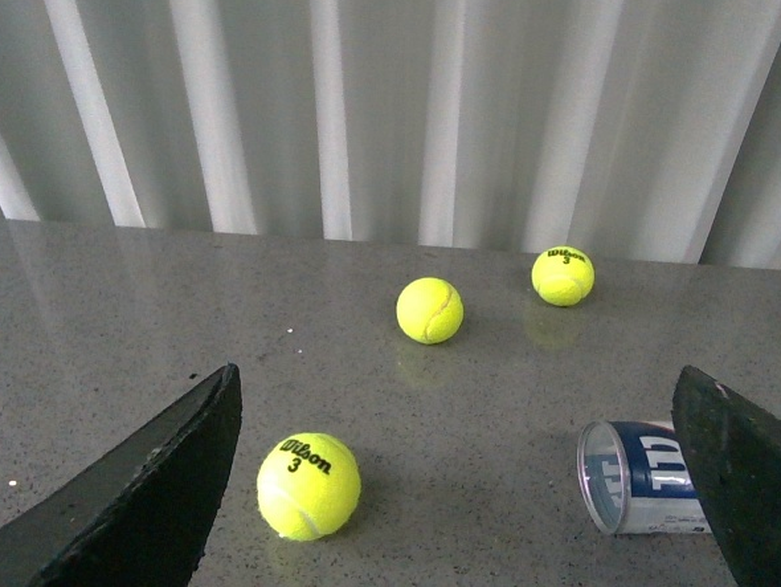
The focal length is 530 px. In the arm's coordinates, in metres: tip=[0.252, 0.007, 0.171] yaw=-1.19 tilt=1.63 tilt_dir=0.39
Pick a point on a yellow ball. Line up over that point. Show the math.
Yellow ball: at (309, 480)
Where the gripper would land: below the picture
Error right in the picture ≈ -0.063 m
Error up in the picture ≈ 0.153 m
Picture right, in the arm's axes = (cos(yaw), sin(yaw)) = (cos(-1.19), sin(-1.19)) = (0.372, -0.928)
Picture up, in the arm's axes = (-sin(yaw), cos(yaw)) = (0.928, 0.372)
Move = error right · picture right + error up · picture up = -0.063 · (0.372, -0.928) + 0.153 · (0.928, 0.372) = (0.119, 0.115) m
Goal = tip + move = (0.252, 0.007) + (0.119, 0.115) = (0.371, 0.122) m
Length of the move = √(0.119² + 0.115²) = 0.165 m
Lined up already (within 0.02 m)? 0.165 ≥ 0.02, so no
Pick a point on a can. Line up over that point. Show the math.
Can: at (636, 484)
Where the gripper would land: below the picture
Error right in the picture ≈ 0.139 m
Error up in the picture ≈ 0.151 m
Picture right, in the arm's axes = (cos(yaw), sin(yaw)) = (cos(-1.19), sin(-1.19)) = (0.372, -0.928)
Picture up, in the arm's axes = (-sin(yaw), cos(yaw)) = (0.928, 0.372)
Move = error right · picture right + error up · picture up = 0.139 · (0.372, -0.928) + 0.151 · (0.928, 0.372) = (0.192, -0.073) m
Goal = tip + move = (0.252, 0.007) + (0.192, -0.073) = (0.444, -0.066) m
Length of the move = √(0.192² + (-0.073)²) = 0.205 m
Lined up already (within 0.02 m)? 0.205 ≥ 0.02, so no
